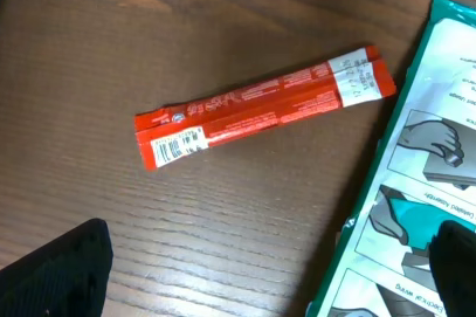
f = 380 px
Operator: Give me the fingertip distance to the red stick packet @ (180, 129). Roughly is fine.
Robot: 14 cm
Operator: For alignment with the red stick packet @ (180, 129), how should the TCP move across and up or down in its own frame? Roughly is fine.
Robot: 5 cm left, 4 cm down
